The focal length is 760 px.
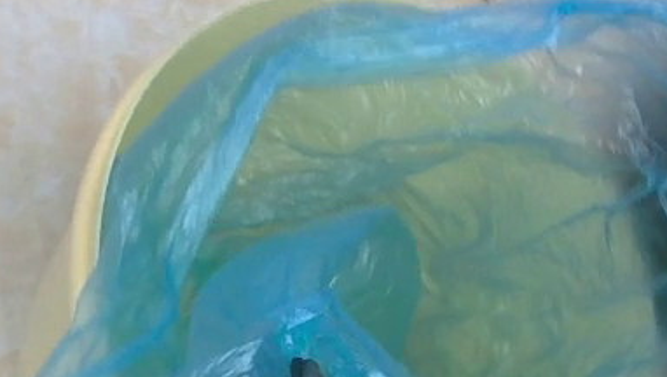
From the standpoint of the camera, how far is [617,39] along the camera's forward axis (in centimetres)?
24.0

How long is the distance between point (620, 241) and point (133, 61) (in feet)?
1.211

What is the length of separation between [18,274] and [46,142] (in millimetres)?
87

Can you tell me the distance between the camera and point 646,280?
0.238m

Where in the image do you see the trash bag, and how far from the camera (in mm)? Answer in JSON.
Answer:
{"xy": [515, 210], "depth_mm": 243}

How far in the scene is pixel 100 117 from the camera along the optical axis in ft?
1.603

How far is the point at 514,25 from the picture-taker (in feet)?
0.779

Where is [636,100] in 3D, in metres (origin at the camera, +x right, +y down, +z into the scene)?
(0.093, -0.026, 0.242)

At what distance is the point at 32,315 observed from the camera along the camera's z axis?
408 mm

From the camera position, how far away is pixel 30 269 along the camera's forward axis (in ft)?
1.413

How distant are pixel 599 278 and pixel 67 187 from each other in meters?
0.332

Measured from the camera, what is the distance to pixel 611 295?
239 millimetres

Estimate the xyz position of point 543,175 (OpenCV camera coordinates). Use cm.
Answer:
(6.6, -0.3, 24.4)

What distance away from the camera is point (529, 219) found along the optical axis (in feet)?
0.797

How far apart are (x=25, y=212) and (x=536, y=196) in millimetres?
317
